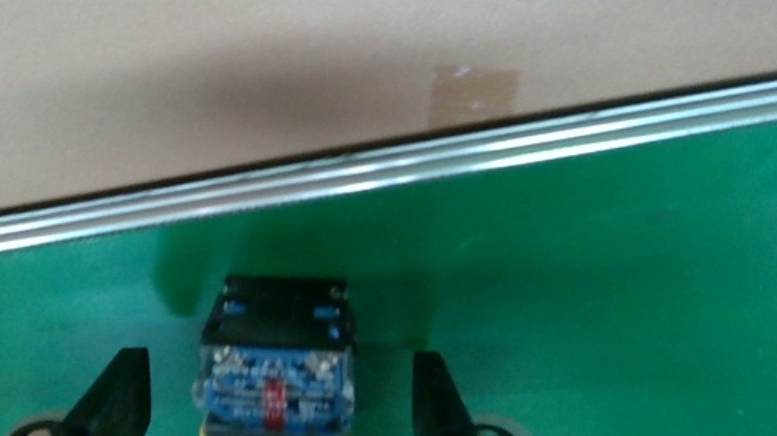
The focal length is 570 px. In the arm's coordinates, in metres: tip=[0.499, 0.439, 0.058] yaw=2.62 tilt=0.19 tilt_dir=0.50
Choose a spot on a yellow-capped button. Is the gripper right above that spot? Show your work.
Yellow-capped button: pixel (276, 379)
Spot straight below the gripper: (285, 376)
Error right in the image ≈ 0.005 m
Error up in the image ≈ 0.026 m
Image right, in the arm's axes = (cos(yaw), sin(yaw)) = (cos(2.62), sin(2.62)) = (-0.867, 0.498)
Image up, in the arm's axes = (-sin(yaw), cos(yaw)) = (-0.498, -0.867)
Move = error right × image right + error up × image up = 0.005 × (-0.867, 0.498) + 0.026 × (-0.498, -0.867) = (-0.017, -0.020) m
Target = tip + move = (0.499, 0.439) + (-0.017, -0.020) = (0.482, 0.419) m
Distance to move = √((-0.017)² + (-0.020)²) = 0.026 m
Lined up (within 0.02 m)? 0.026 ≥ 0.02, so no
